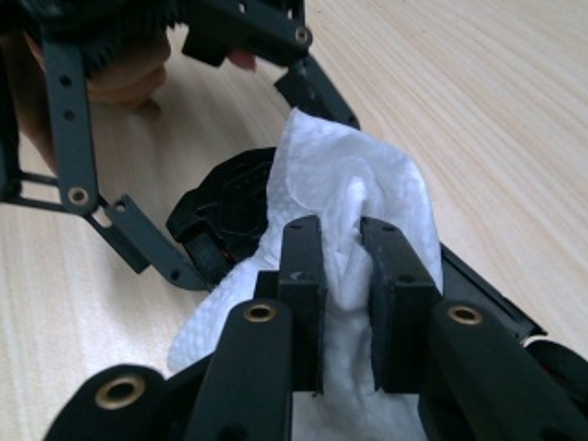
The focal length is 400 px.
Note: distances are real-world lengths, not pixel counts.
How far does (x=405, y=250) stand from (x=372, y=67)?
0.584 feet

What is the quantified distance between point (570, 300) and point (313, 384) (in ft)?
0.41

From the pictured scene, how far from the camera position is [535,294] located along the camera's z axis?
5.88 inches

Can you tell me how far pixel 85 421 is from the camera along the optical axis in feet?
0.16

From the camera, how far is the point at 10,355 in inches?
5.50

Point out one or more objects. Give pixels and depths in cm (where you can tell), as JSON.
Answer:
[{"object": "car", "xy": [226, 215], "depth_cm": 13.8}, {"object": "crumpled white wipe", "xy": [342, 173]}]

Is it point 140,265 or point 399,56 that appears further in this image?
point 399,56

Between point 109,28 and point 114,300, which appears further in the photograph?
point 114,300

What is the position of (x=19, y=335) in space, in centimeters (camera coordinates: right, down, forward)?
(-9.9, 4.1, 14.4)

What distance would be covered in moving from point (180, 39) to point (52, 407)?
0.21m

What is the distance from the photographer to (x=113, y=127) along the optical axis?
205 millimetres

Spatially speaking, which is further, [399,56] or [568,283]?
[399,56]

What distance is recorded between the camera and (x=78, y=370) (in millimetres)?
137

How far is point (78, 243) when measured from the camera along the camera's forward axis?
166mm

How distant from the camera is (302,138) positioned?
0.391ft

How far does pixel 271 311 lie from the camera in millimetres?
67

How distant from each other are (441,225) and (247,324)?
126 mm

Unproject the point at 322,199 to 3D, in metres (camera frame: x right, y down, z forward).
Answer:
(0.007, -0.006, 0.104)
